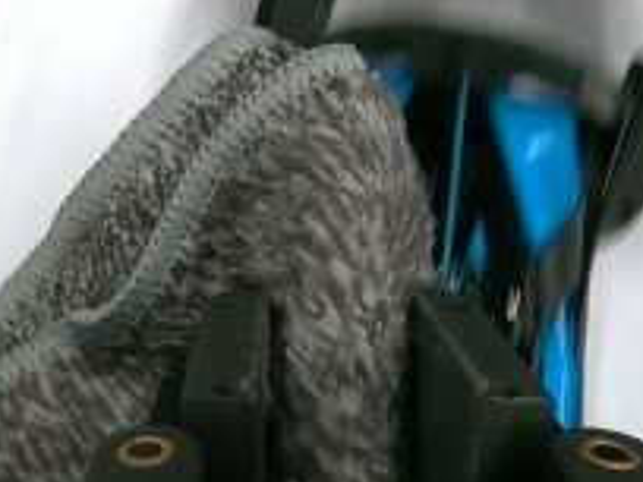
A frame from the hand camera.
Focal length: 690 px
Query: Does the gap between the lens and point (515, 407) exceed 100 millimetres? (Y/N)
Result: N
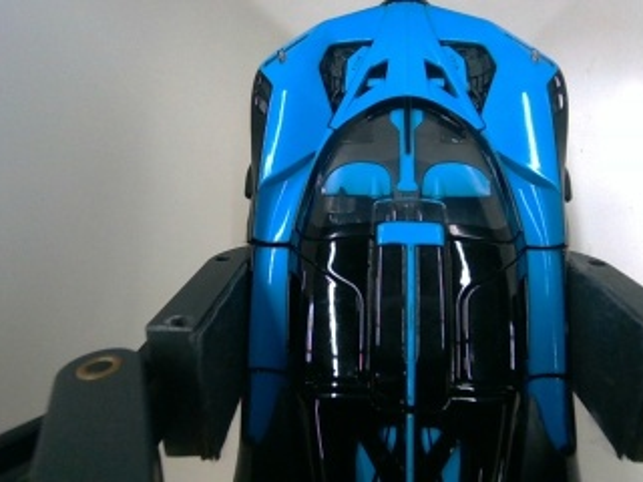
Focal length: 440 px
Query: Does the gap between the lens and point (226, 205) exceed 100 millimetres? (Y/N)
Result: Y
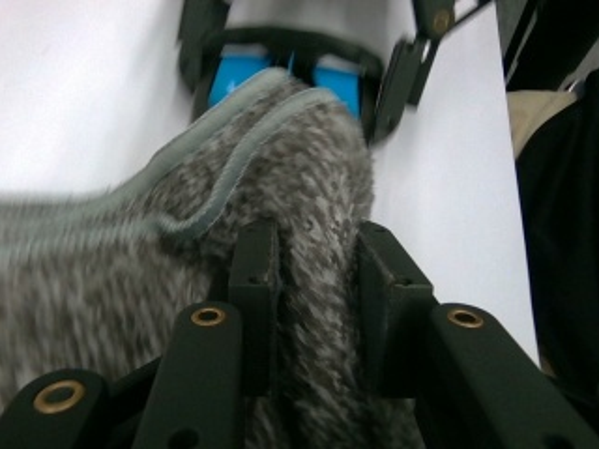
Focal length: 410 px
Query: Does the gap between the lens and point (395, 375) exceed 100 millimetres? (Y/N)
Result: N
